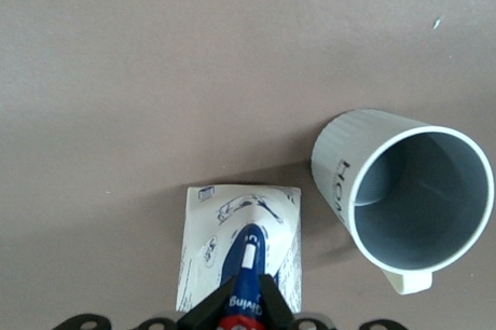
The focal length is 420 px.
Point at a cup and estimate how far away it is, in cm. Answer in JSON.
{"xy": [408, 182], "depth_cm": 30.1}
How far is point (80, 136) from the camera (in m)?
0.28
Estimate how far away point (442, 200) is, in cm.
26.1
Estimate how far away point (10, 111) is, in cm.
26.8
